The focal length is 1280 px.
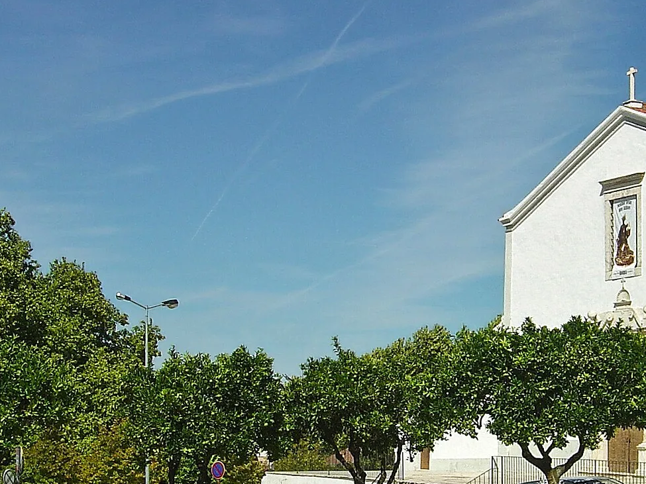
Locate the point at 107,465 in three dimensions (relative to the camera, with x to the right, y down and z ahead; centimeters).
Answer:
(-777, 805, 4670)

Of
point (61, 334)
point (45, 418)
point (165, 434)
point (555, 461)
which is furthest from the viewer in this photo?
point (61, 334)

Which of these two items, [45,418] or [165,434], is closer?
[45,418]

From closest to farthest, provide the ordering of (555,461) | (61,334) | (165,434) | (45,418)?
(45,418) → (165,434) → (555,461) → (61,334)

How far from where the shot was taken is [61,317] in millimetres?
53756

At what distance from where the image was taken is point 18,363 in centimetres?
1705

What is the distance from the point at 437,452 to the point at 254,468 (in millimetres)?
7687

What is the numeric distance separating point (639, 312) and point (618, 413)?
71.8 feet

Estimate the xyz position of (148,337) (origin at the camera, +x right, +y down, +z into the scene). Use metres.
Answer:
(-7.20, 3.94, 53.37)

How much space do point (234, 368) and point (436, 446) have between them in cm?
3178

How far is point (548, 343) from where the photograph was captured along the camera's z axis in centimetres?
2170

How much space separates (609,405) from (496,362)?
204 cm

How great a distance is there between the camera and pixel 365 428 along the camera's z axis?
22.0m

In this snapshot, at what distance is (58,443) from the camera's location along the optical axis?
153 feet

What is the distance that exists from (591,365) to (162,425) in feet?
23.8

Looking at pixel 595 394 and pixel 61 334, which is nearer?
pixel 595 394

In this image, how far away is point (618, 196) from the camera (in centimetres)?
4539

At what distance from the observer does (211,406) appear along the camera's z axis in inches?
841

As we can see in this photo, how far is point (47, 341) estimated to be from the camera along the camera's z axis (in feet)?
169

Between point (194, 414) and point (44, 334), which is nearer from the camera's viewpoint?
point (194, 414)

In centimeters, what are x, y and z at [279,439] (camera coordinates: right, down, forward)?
(-73, 339, 2205)

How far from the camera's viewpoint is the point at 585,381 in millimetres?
21504

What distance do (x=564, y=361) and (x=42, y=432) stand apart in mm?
8806
